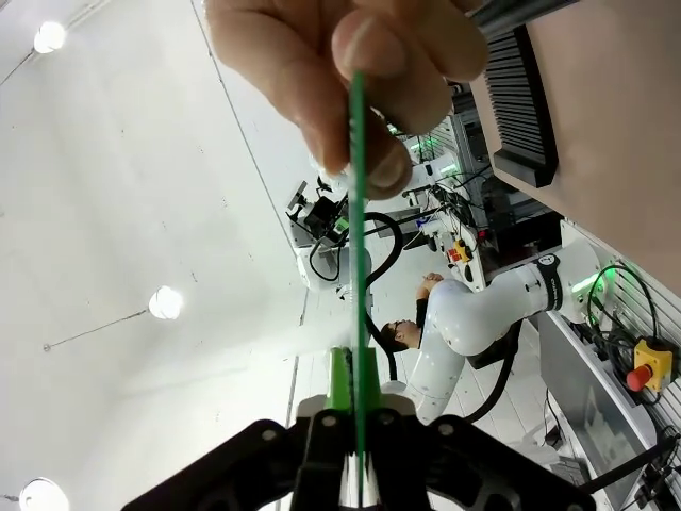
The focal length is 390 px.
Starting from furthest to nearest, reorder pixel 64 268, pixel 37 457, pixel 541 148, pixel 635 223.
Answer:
pixel 64 268
pixel 37 457
pixel 541 148
pixel 635 223

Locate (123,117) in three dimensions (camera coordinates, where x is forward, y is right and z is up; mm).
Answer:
(4224, -2882, 1929)

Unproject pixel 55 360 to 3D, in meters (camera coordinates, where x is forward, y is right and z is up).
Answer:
(3.699, -3.559, -1.200)

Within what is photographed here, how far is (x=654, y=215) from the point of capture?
326mm

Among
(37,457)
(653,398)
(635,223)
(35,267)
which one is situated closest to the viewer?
(635,223)

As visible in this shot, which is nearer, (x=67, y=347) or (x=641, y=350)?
(x=641, y=350)

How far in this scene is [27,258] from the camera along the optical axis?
3.637 m

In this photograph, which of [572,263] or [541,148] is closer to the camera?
[541,148]

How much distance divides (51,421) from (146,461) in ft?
4.486

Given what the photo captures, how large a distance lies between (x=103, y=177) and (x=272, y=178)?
2.460 meters

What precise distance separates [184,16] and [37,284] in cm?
381.5

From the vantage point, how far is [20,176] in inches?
144.45

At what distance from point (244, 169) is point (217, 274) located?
64.74 inches

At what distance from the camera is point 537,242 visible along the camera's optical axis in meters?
2.489

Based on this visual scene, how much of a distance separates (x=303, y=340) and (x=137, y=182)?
3114 mm

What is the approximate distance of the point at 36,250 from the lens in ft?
12.544

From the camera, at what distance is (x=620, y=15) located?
0.246 metres

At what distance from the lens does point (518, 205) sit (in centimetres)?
212.1

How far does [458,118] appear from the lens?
1.622 metres

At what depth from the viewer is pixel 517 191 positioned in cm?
211.6

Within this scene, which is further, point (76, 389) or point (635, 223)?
point (76, 389)

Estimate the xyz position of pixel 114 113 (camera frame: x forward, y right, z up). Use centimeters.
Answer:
(417.4, -302.4, 199.6)

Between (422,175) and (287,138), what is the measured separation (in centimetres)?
325.4
